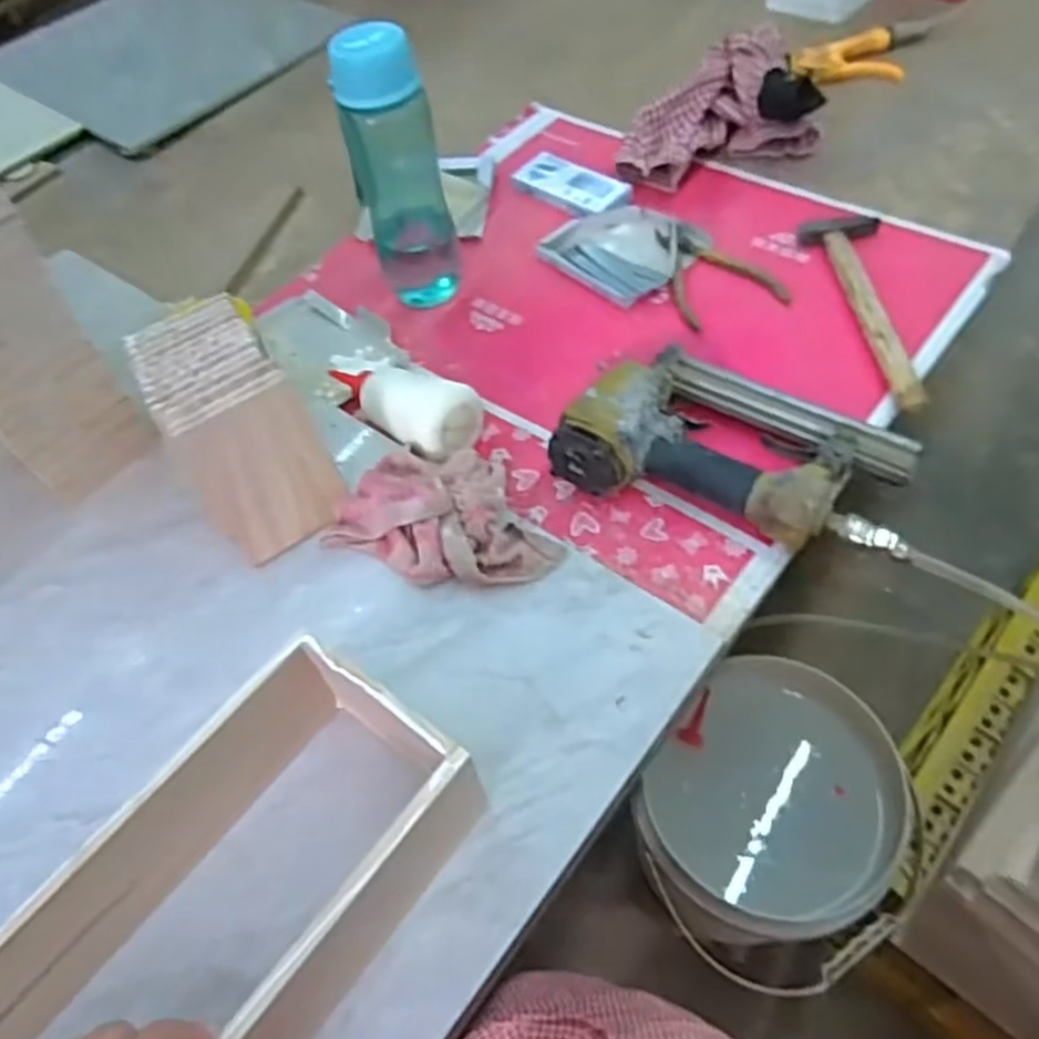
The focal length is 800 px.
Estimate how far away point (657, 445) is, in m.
0.56
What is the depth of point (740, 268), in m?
0.75
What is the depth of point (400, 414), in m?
0.63
